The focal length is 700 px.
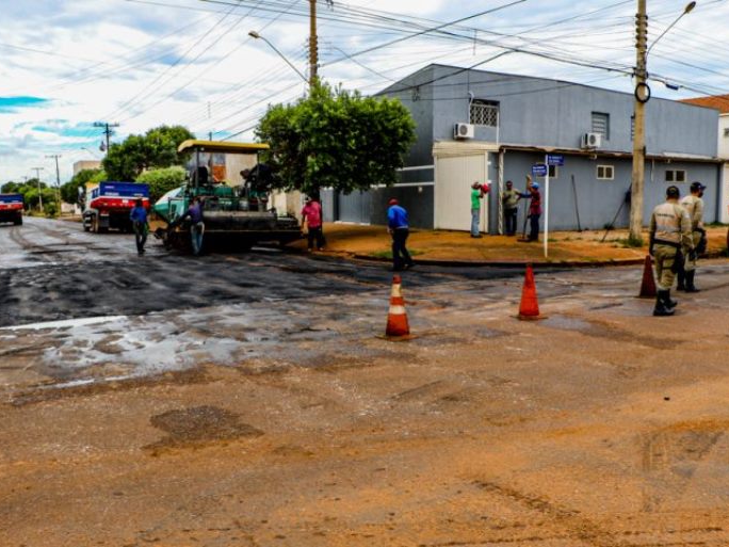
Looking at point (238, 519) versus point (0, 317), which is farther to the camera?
point (0, 317)

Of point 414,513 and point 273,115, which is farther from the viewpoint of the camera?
point 273,115

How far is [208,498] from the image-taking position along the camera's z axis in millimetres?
3832

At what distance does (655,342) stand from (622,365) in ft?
4.15

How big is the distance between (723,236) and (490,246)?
9942mm

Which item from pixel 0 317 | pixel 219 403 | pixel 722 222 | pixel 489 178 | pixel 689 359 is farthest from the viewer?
pixel 722 222

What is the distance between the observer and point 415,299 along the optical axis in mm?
11534

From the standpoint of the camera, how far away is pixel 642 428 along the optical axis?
4906mm

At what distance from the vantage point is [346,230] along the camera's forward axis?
92.6 ft

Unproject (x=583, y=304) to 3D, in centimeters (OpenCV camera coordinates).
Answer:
(339, 48, 1073)

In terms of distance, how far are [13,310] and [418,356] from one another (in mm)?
7176

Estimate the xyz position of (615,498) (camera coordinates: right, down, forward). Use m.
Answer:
(1.34, 1.20, 3.72)

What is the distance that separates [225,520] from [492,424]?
222cm

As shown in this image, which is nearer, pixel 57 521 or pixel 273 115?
pixel 57 521

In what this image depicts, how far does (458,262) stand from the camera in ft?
59.2

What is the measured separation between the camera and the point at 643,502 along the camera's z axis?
366 centimetres

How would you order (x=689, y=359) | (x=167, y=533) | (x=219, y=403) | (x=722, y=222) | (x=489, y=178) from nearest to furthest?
(x=167, y=533) < (x=219, y=403) < (x=689, y=359) < (x=489, y=178) < (x=722, y=222)

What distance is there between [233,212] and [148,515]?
56.6 ft

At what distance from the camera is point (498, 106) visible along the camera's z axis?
29.0 metres

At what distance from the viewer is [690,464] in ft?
13.8

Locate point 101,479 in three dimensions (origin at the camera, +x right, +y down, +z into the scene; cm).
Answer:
(-156, 122, 413)

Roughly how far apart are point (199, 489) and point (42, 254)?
806 inches

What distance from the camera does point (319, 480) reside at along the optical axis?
4060mm
